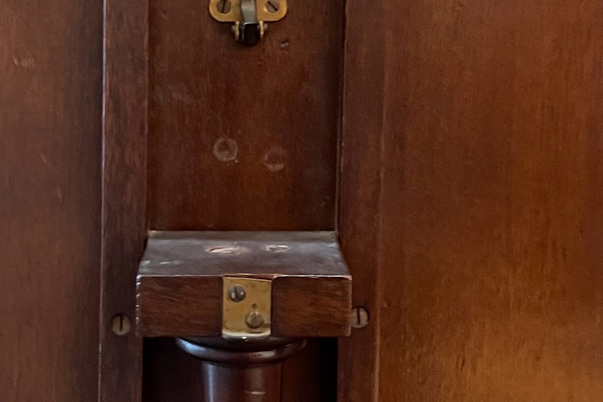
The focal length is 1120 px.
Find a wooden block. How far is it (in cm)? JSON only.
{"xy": [244, 255], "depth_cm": 53.8}
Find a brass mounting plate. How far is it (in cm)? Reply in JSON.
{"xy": [260, 6], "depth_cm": 56.3}
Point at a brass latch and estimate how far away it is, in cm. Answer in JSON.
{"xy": [248, 7], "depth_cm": 55.2}
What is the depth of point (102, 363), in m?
0.568
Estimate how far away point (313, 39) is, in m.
0.567
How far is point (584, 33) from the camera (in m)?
0.577
